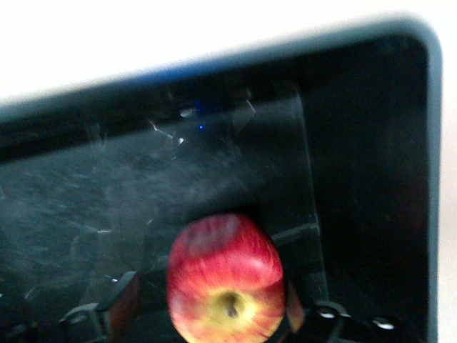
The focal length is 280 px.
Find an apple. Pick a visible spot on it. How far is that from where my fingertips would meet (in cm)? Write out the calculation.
Where the fingertips would meet: pixel (213, 279), depth ≈ 16.4 cm
Apple: pixel (226, 293), depth ≈ 13.6 cm
Ahead = object depth − fingertip depth = 13.6 − 16.4 = -2.8 cm
Right of the fingertips ≈ 0.8 cm
Down from the fingertips ≈ -0.4 cm
Distance = √(ahead² + right² + down²) = √((-2.8)² + 0.8² + (-0.4)²) = 2.9 cm
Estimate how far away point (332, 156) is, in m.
0.152
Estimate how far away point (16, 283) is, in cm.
19.5
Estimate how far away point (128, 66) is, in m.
0.155
